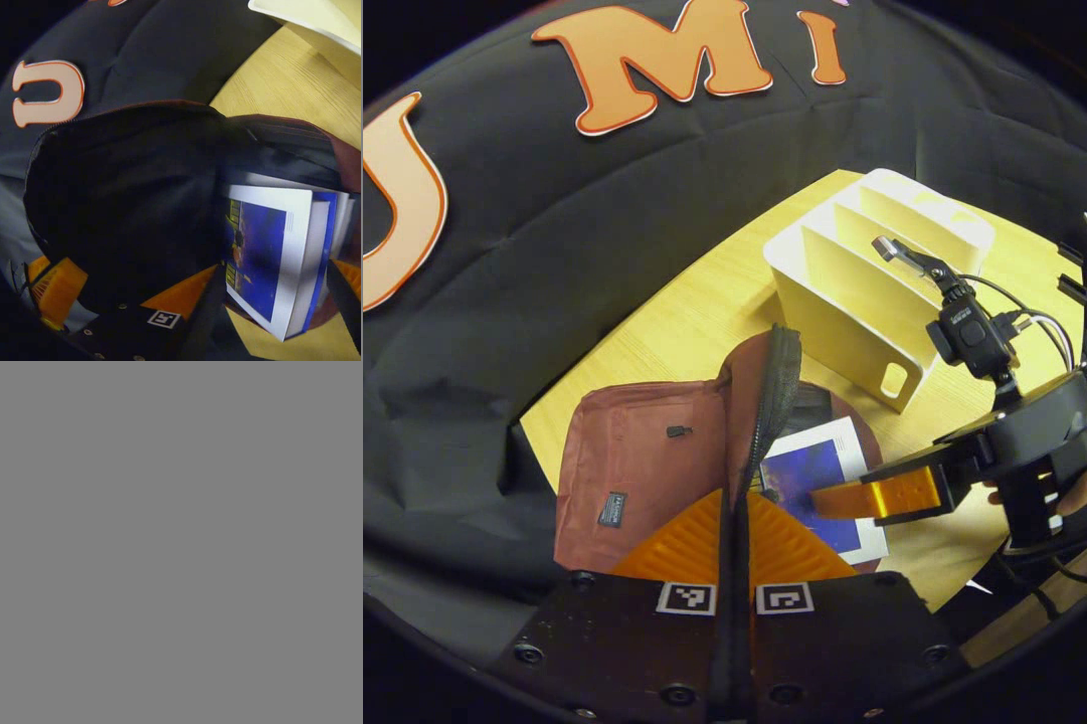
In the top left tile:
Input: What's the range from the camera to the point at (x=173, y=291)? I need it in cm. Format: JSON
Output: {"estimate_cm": 10.7}
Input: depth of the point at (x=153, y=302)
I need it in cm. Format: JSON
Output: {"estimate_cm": 9.4}
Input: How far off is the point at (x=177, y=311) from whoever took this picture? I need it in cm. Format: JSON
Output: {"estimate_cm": 8.4}
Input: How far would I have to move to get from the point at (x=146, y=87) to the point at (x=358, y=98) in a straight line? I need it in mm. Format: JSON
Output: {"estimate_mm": 450}
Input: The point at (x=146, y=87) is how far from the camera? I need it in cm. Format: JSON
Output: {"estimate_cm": 44.5}
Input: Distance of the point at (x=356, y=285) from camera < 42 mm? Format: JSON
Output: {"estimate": false}
